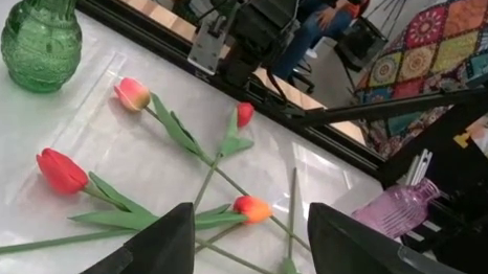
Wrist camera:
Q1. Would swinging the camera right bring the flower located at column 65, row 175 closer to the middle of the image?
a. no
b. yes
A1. a

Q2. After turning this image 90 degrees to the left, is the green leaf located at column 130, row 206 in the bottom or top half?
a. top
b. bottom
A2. b

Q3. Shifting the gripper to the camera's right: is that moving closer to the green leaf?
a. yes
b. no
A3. b

